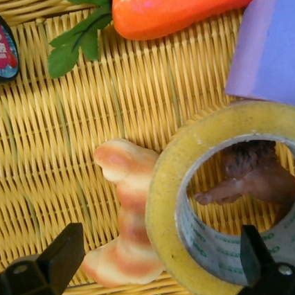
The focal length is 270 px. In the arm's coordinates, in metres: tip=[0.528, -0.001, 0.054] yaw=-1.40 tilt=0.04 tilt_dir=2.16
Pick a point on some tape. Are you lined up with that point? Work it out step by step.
Tape: pixel (174, 194)
Where the gripper would land: (164, 230)
Offset right in the picture ~ 0.008 m
Offset up in the picture ~ 0.033 m
Picture right, in the arm's axes = (cos(yaw), sin(yaw)) = (cos(-1.40), sin(-1.40)) = (0.170, -0.985)
Picture up, in the arm's axes = (-sin(yaw), cos(yaw)) = (0.985, 0.170)
Move = offset right * picture right + offset up * picture up = 0.008 * (0.170, -0.985) + 0.033 * (0.985, 0.170) = (0.034, -0.002) m
Target = tip + move = (0.528, -0.001) + (0.034, -0.002) = (0.562, -0.003) m
Distance to move = sqrt(0.034**2 + (-0.002)**2) = 0.034 m
Lined up (within 0.02 m)? 0.034 >= 0.02, so no
